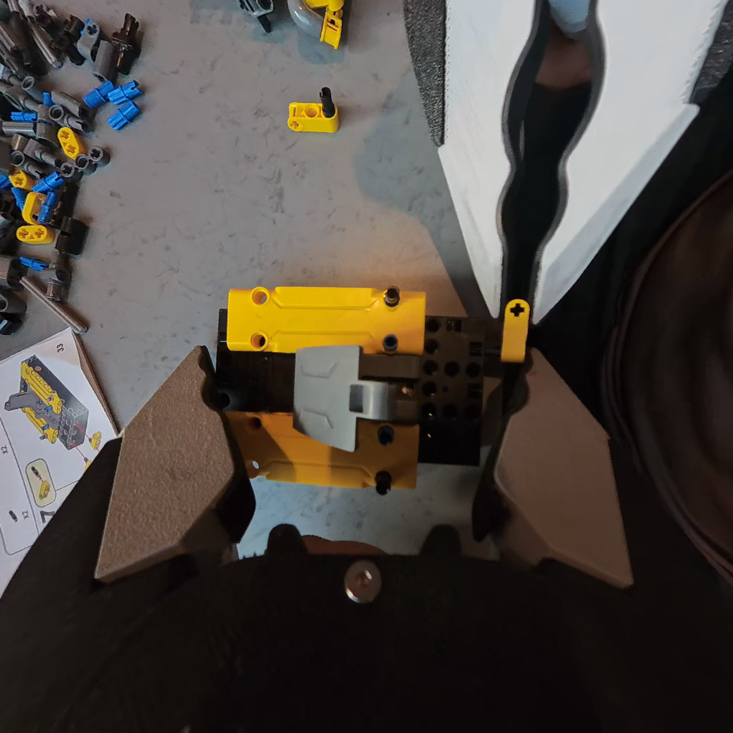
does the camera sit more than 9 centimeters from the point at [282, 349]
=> Yes.
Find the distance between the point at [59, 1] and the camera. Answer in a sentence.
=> The image puts the point at [59, 1] at a depth of 15.5 centimeters.
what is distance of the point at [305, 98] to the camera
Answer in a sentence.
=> The point at [305, 98] appears at a camera distance of 14.7 centimeters.
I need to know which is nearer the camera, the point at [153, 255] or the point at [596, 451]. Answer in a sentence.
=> Of the two, the point at [153, 255] and the point at [596, 451], the one nearest the camera is the point at [596, 451].
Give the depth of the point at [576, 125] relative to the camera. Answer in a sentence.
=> In camera coordinates, the point at [576, 125] has a depth of 14.8 centimeters.
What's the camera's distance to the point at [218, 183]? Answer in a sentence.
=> In camera coordinates, the point at [218, 183] has a depth of 14.9 centimeters.
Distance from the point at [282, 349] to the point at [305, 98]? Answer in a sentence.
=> The real-world distance between the point at [305, 98] and the point at [282, 349] is approximately 12.7 centimeters.
